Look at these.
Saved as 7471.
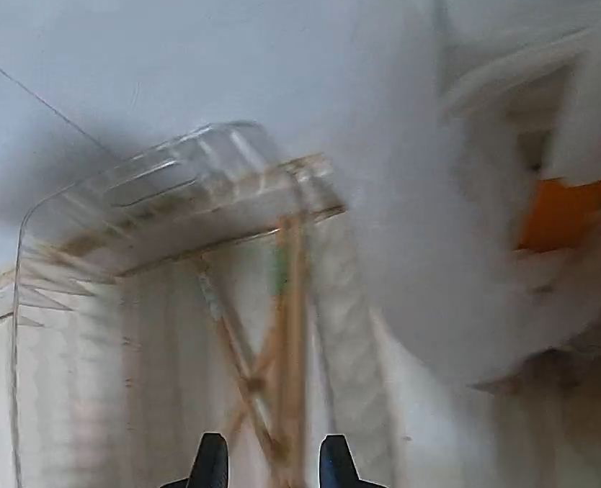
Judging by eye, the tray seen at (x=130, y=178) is 9.1 in from the camera.
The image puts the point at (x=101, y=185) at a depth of 9.0 in.
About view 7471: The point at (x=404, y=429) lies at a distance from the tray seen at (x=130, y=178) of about 8.0 in.
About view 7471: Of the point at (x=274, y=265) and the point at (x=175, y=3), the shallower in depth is the point at (x=175, y=3).
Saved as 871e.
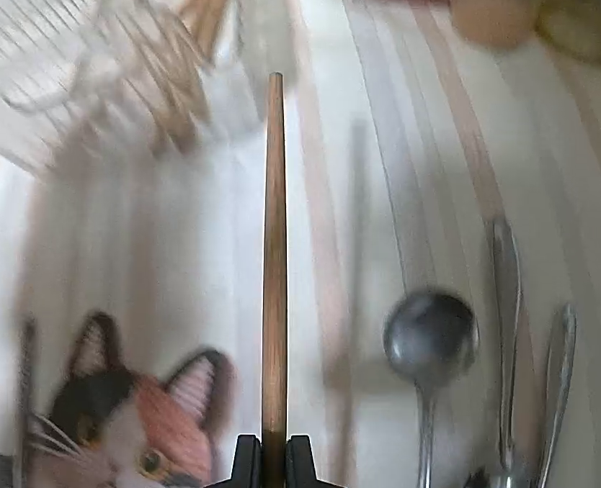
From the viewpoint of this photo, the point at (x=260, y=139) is 9.2 in away.
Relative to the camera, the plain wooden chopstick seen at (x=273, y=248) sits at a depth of 4.8 in.
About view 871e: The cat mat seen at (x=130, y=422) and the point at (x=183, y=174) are 5.1 in apart.
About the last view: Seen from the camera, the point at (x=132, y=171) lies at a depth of 9.5 in.
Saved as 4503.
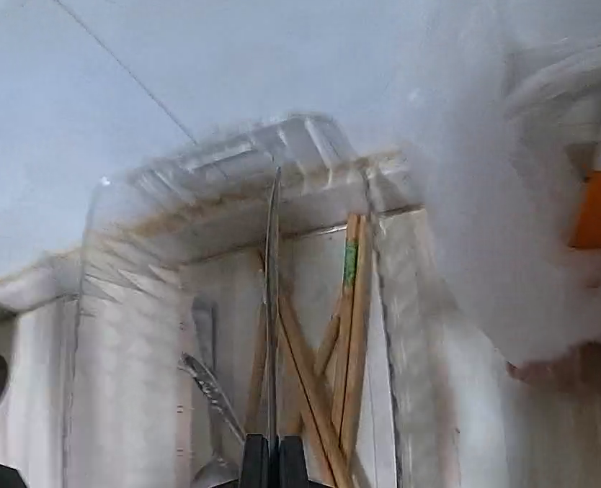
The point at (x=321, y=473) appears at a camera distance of 9.0 in.
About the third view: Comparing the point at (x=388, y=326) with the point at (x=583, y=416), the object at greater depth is the point at (x=388, y=326).
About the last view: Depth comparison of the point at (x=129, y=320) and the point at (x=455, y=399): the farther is the point at (x=129, y=320).
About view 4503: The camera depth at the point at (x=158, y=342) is 12.2 in.
